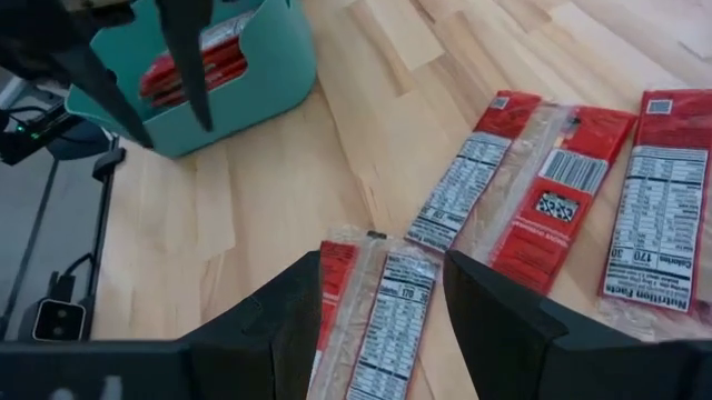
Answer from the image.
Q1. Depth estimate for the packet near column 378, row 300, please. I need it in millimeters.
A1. 270

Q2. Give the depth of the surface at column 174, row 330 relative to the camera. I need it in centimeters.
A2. 34

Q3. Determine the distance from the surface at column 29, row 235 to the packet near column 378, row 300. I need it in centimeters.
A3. 272

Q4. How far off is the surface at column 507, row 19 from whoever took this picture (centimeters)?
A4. 36

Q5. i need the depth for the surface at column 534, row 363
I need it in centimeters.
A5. 6

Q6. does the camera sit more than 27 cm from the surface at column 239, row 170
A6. Yes

